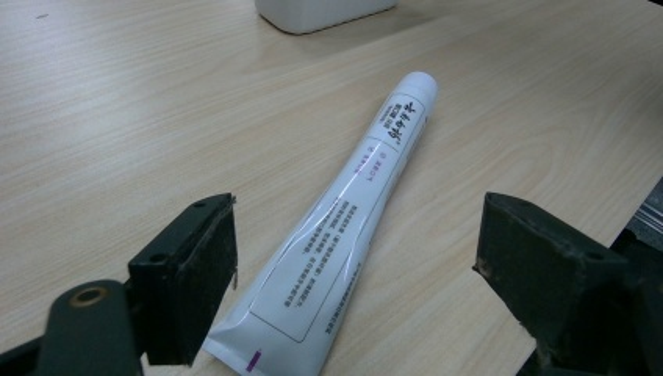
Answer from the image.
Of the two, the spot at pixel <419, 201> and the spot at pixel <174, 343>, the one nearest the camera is the spot at pixel <174, 343>.
